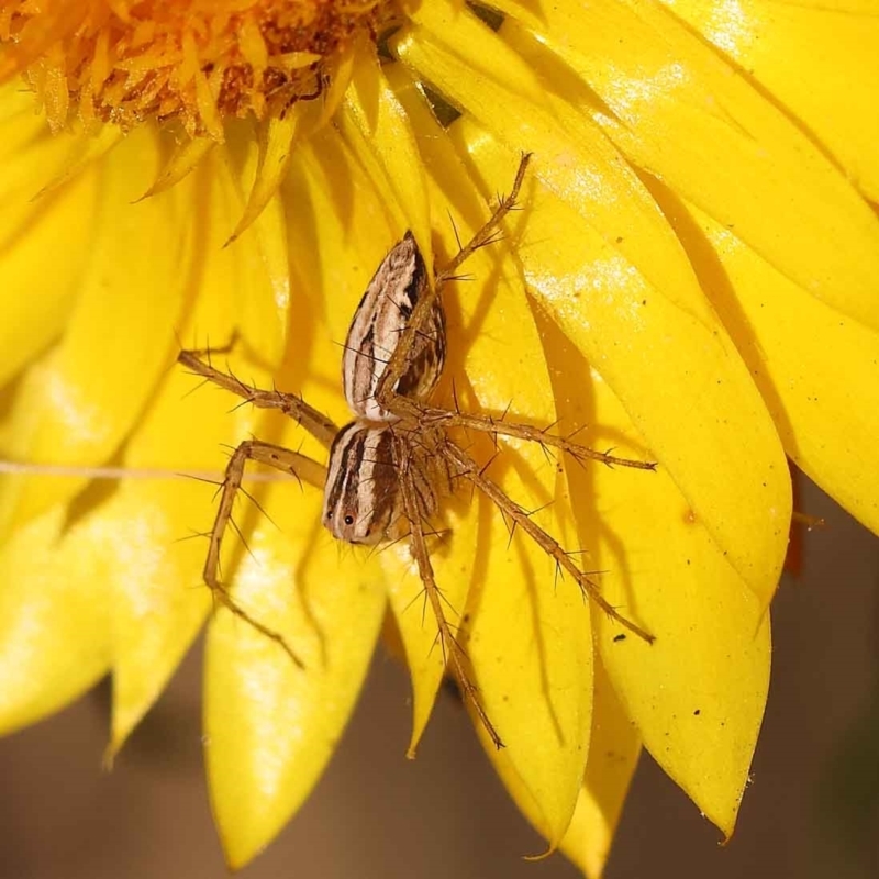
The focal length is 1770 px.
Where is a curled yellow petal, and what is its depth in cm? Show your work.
Pixel: (658, 509)
Edges: (477, 130), (730, 827)
Size in pixels = √((730 − 477)² + (827 − 130)²) = 741 px
Real size ≈ 1.8 cm
Distance from the camera = focal length × real size / size in pixels = 1770 × 1.8 / 741 = 4.3 cm
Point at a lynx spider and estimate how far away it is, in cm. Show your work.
Pixel: (393, 441)
Edges: (389, 252), (494, 744)
Size in pixels = √((494 − 389)² + (744 − 252)²) = 503 px
Real size ≈ 1.3 cm
Distance from the camera = focal length × real size / size in pixels = 1770 × 1.3 / 503 = 4.6 cm
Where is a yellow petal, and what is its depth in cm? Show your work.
Pixel: (485, 554)
Edges: (402, 76), (556, 839)
Size in pixels = √((556 − 402)² + (839 − 76)²) = 778 px
Real size ≈ 2.0 cm
Distance from the camera = focal length × real size / size in pixels = 1770 × 2.0 / 778 = 4.6 cm
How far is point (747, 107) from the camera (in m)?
0.040
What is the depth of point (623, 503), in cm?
4.4
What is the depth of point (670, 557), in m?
0.043
